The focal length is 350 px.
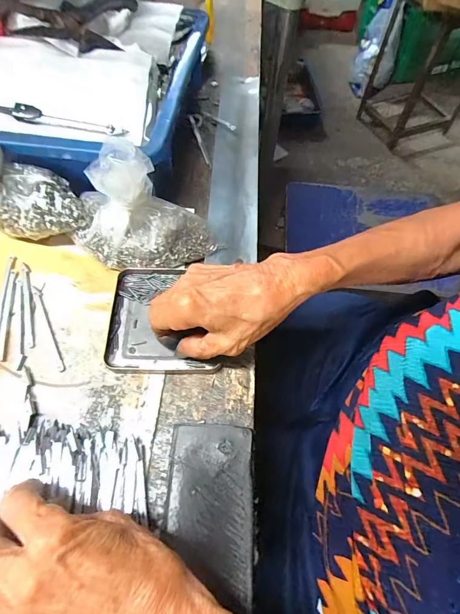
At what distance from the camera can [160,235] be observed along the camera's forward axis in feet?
1.04

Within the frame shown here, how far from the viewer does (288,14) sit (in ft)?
2.03

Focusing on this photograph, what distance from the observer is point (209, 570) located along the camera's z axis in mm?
215

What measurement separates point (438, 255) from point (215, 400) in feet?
0.71

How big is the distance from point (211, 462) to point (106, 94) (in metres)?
0.33

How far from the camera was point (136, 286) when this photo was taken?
32.6 centimetres

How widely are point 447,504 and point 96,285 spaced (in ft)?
1.03

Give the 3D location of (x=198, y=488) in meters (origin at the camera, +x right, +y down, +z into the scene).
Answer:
(-0.021, 0.123, 0.237)

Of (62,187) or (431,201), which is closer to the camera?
(62,187)

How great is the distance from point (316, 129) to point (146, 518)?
63.88 inches

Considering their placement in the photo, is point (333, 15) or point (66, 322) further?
point (333, 15)

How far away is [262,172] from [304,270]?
1.23 meters

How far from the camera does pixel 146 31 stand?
39.1 cm

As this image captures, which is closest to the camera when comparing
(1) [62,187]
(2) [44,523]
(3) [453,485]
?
(2) [44,523]

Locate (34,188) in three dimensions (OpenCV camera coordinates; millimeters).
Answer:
(-177, -107, 318)

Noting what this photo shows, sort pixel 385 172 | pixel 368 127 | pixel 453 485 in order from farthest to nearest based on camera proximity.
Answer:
pixel 368 127
pixel 385 172
pixel 453 485

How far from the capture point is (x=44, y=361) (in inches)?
11.46

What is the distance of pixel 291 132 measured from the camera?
147.3cm

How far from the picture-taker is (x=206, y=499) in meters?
0.23

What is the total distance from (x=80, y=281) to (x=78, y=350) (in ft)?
0.23

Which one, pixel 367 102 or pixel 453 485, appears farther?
pixel 367 102

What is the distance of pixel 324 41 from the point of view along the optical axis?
1.98 meters

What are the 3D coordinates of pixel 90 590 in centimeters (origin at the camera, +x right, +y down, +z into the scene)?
(-6.2, 12.6, 15.6)
